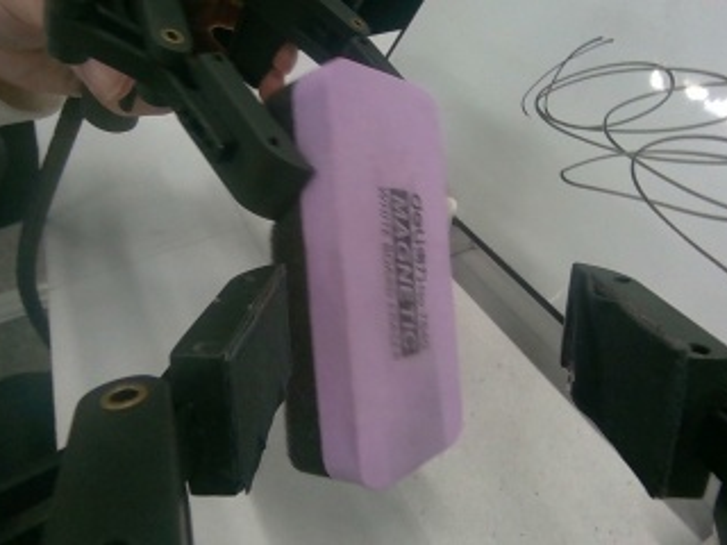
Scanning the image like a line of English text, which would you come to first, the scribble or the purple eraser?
The purple eraser
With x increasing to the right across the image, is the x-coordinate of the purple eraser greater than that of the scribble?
No
